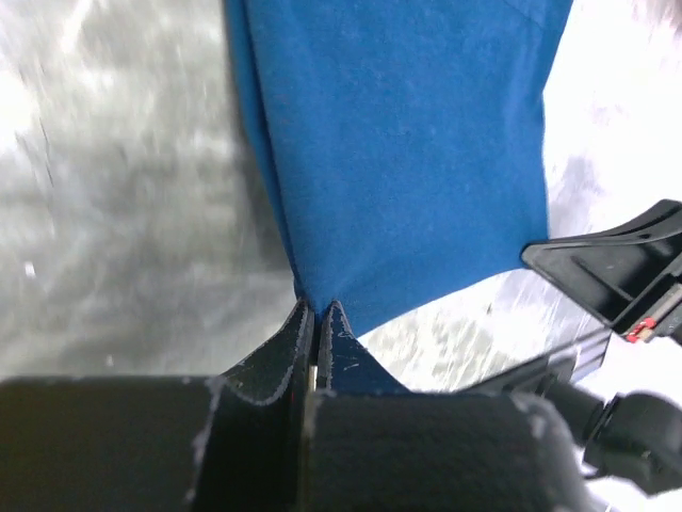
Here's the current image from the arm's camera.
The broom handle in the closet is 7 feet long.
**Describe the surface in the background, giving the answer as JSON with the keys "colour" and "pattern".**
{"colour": "grey and white", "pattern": "mottled"}

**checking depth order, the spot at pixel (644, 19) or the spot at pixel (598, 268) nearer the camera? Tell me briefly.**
Closer: the spot at pixel (598, 268)

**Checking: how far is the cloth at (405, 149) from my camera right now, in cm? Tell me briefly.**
22.5 centimeters.

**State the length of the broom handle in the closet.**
7 feet

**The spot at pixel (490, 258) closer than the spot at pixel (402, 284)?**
No.

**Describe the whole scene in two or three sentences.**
A black gripper at the bottom of the view pinches part of a blue cloth, which extends up to the top of the image over a mottled grey and white surface. On the right, another black gripper-like device with a small patch of red touches or holds the cloth's edge.

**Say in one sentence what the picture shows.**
A close-up view from a gripper's camera shows a blue cloth pinched between black fingertips, with another black device at the cloth's right edge.

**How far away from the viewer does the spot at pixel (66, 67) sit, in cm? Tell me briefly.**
Maybe 12.3 centimeters.

